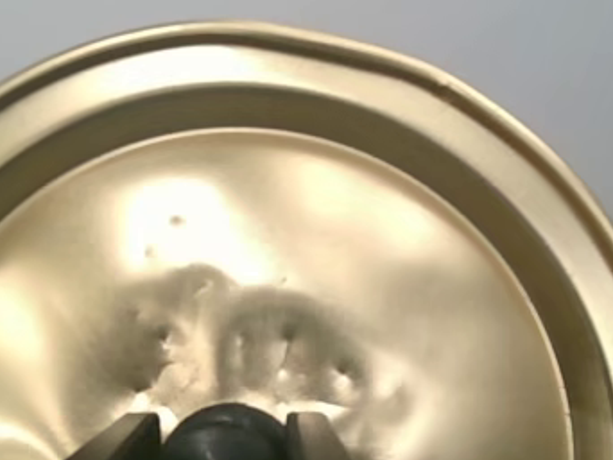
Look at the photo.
[INFO] distance between the spot at column 612, row 310 and the lid @ column 251, row 199: 73 mm
[INFO] the lid @ column 251, row 199 distance from viewpoint: 143 mm
[INFO] the spot at column 497, row 88 camera distance: 385 mm
[INFO] range the spot at column 404, row 312 to the spot at column 497, row 88: 274 mm
[INFO] which farther the spot at column 404, row 312 or the spot at column 457, row 65: the spot at column 457, row 65
[INFO] the spot at column 612, row 310 depth estimate: 132 mm
[INFO] sensor-to-spot at column 215, row 206 distance: 143 mm
[INFO] the spot at column 224, row 219 depth: 143 mm
